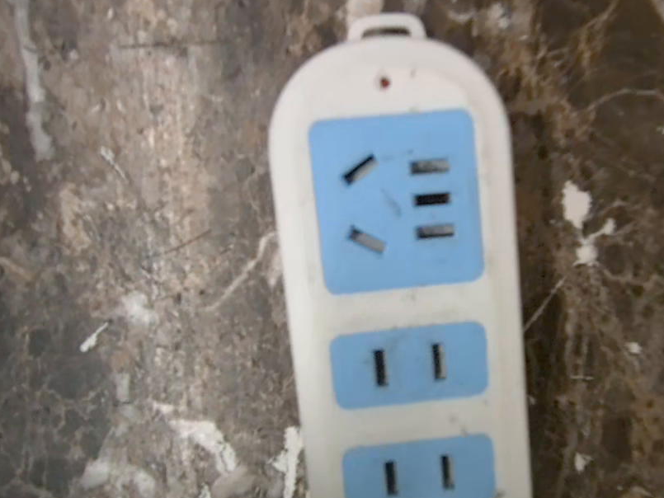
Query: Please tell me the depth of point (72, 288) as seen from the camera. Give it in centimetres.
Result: 16.1
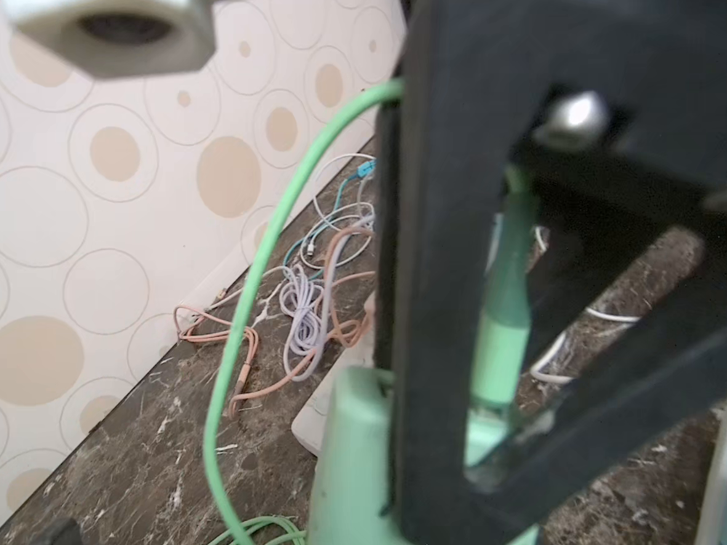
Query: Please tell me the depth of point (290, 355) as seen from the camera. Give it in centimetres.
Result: 42.2
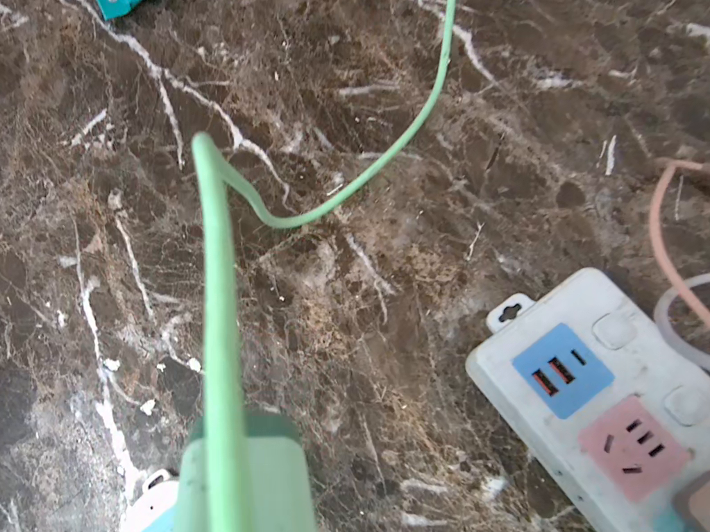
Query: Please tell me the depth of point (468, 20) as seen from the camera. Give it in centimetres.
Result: 37.5
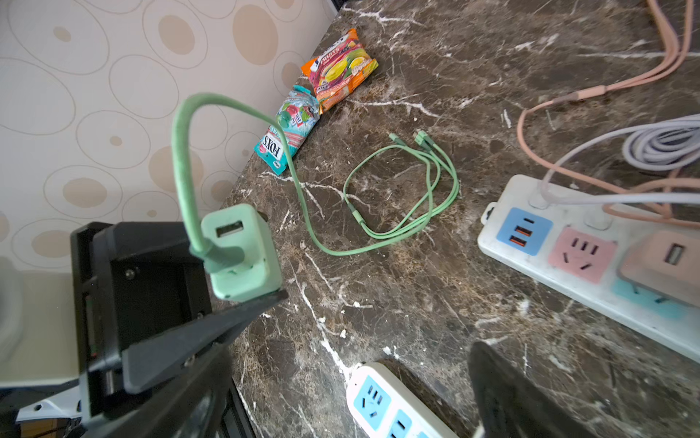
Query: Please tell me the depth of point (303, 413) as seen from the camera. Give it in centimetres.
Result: 31.7
